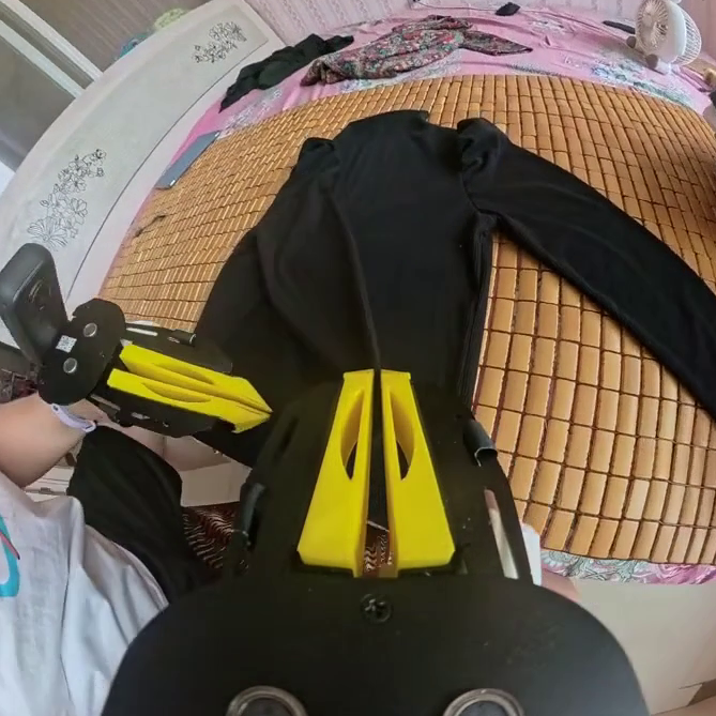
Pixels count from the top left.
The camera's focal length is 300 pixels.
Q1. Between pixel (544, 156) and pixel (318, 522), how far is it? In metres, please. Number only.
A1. 0.519

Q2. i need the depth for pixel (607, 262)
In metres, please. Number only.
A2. 0.251

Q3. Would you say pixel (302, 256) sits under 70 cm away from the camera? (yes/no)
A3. Yes

